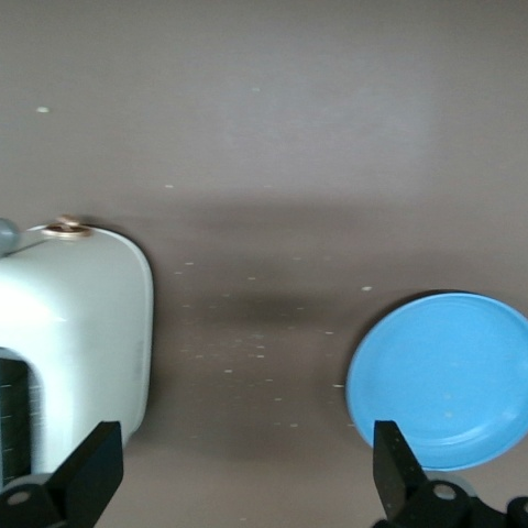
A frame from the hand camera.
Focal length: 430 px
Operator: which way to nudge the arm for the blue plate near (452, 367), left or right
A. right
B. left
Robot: A.
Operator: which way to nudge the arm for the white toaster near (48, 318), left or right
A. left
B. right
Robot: A.
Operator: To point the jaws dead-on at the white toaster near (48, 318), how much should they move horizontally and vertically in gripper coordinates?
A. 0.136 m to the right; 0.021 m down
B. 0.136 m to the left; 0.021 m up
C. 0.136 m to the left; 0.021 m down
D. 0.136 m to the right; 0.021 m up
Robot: B.
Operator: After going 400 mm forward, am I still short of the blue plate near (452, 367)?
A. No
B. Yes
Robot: A.
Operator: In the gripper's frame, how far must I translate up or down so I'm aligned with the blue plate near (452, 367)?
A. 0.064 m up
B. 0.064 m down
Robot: B.
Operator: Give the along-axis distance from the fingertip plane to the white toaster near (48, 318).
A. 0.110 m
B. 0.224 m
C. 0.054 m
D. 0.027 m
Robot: A.
